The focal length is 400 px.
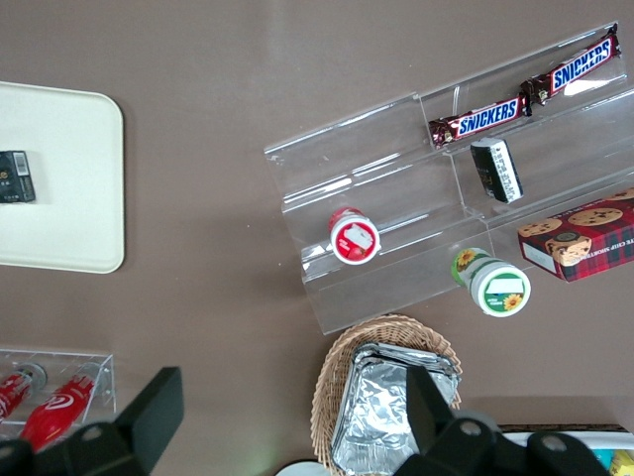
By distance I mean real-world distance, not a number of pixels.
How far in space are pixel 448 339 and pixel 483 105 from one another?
1.193 ft

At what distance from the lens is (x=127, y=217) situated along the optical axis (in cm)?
58.5

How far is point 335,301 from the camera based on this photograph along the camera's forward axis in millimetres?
499

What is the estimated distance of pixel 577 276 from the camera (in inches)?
15.17

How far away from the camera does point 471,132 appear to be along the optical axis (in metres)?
0.508

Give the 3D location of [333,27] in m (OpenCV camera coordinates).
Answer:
(0.014, -0.278, 0.527)

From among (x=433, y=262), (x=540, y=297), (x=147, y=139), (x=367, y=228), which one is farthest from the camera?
(x=540, y=297)

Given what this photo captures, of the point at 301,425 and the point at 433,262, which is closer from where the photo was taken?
the point at 433,262

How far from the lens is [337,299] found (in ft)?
1.639

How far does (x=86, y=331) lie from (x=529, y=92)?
0.736 meters

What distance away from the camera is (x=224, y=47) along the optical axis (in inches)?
20.84

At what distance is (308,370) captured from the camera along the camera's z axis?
2.140 feet

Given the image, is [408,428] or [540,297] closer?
[408,428]

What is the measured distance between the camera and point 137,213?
583 millimetres

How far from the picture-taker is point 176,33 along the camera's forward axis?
1.720ft

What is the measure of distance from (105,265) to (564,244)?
60.5 cm

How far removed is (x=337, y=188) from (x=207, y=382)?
384mm

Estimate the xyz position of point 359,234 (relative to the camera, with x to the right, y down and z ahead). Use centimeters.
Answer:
(3.8, -0.1, 41.5)

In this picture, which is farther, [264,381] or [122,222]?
[264,381]

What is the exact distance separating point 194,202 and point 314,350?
0.990ft

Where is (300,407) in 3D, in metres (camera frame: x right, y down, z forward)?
(-0.038, 0.292, 0.669)

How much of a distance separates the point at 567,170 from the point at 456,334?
0.300 metres

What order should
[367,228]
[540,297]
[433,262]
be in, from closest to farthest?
[367,228] < [433,262] < [540,297]
